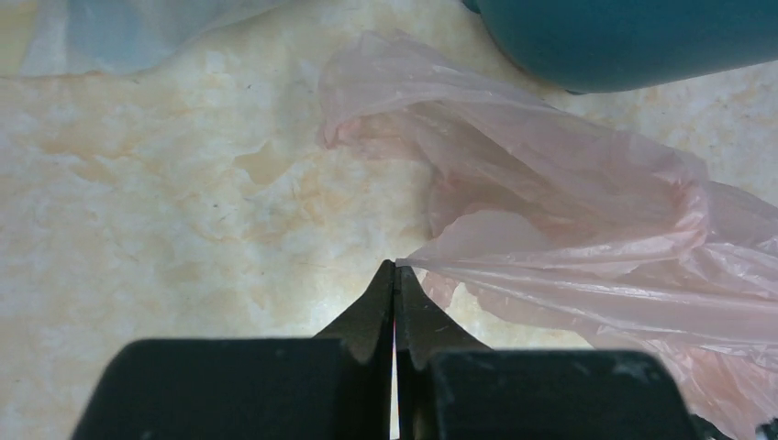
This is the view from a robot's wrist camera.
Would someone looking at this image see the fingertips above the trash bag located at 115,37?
No.
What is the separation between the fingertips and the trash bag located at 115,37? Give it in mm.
Measured at the fingertips, my distance to the trash bag located at 115,37 is 221 millimetres.
